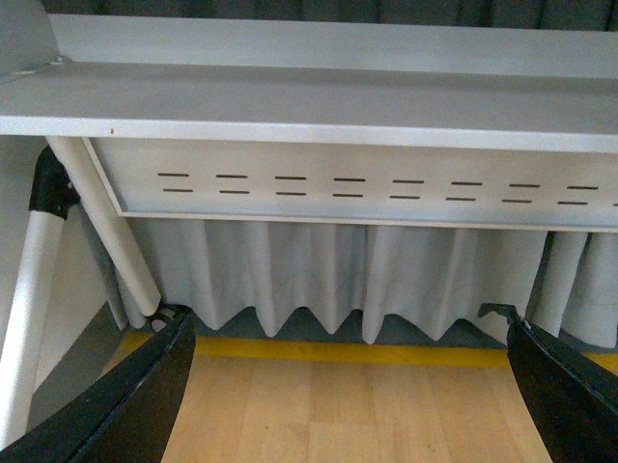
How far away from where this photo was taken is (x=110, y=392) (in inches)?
2.77

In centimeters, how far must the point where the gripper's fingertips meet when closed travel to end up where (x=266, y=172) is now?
49.2

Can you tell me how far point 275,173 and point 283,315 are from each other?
363 millimetres

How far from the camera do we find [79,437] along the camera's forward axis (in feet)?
0.20

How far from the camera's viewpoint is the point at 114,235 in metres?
0.62

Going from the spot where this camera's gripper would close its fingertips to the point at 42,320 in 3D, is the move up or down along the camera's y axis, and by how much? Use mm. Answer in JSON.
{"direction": "down", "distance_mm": 91}

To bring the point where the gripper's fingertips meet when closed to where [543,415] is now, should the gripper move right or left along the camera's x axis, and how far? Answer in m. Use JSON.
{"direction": "right", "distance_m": 0.043}

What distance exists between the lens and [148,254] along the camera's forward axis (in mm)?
754

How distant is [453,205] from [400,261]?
19.5 cm

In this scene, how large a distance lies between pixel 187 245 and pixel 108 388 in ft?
2.20

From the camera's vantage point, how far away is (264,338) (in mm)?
856

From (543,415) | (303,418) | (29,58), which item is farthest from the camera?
(303,418)

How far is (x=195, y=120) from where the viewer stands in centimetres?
39.2

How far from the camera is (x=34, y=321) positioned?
1.644 ft

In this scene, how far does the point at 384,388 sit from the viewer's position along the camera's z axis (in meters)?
0.76

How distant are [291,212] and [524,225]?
376 mm

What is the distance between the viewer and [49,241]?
556mm

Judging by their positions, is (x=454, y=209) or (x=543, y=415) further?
(x=454, y=209)

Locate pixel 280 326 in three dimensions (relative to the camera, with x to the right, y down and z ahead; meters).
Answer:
(-0.060, 0.191, 0.823)

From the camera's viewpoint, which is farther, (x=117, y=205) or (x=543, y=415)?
(x=117, y=205)

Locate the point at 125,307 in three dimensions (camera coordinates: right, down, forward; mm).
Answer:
(-393, 150, 821)

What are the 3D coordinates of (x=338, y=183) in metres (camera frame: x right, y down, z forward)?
(0.046, -0.082, 0.592)

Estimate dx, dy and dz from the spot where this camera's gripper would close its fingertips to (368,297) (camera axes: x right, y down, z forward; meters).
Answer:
(0.109, 0.098, 0.662)

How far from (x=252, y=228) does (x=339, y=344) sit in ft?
1.13

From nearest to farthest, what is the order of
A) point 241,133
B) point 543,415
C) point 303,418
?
point 543,415, point 241,133, point 303,418

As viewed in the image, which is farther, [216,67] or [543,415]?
[216,67]

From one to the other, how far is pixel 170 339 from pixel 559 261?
78.7 centimetres
